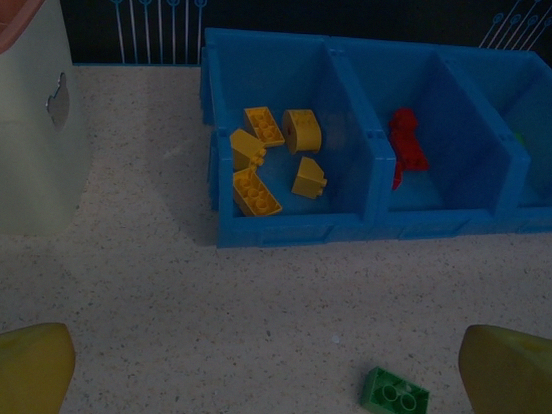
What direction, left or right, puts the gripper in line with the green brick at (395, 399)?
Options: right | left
right
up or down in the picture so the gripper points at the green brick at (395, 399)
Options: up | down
down
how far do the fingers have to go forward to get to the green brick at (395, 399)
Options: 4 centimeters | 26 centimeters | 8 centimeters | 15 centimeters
15 centimeters
